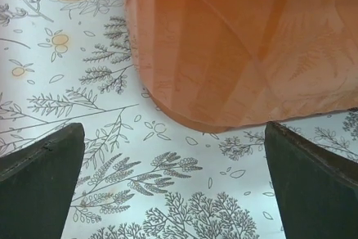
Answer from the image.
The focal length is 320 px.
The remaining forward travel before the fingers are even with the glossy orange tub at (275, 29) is 1in.
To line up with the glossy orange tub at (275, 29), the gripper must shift right.
